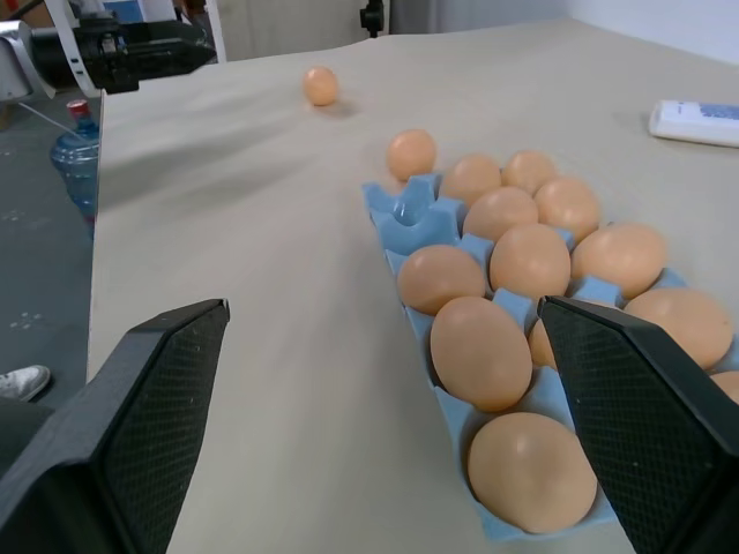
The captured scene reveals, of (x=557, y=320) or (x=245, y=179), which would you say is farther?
(x=245, y=179)

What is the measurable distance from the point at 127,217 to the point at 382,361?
9.71 inches

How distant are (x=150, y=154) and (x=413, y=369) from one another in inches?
14.01

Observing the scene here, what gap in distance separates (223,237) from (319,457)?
0.191 m

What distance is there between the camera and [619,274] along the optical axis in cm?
24.2

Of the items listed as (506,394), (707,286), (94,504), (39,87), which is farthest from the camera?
(39,87)

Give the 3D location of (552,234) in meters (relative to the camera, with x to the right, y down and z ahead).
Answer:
(0.103, -0.022, 0.247)

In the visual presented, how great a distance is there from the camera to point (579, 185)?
0.289m

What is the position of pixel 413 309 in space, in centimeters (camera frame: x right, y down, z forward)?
(2.6, 1.8, 23.2)

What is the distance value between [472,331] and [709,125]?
1.294 ft

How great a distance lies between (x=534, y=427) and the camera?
17.3 cm

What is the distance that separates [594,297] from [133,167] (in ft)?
1.317

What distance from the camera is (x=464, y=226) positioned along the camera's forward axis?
290 mm

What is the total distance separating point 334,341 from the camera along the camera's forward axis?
0.255 m

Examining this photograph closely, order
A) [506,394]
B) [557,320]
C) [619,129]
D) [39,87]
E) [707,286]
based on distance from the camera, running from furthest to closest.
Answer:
[619,129], [39,87], [707,286], [506,394], [557,320]

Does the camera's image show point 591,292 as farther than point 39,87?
No

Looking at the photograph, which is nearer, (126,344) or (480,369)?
(126,344)

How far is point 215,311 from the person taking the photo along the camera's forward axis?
95 millimetres

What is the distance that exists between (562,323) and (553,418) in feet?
0.348

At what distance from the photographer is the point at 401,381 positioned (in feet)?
0.768

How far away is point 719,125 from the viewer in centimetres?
42.4

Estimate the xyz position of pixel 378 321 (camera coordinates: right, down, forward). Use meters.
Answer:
(0.009, 0.027, 0.266)

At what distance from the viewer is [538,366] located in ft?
0.664
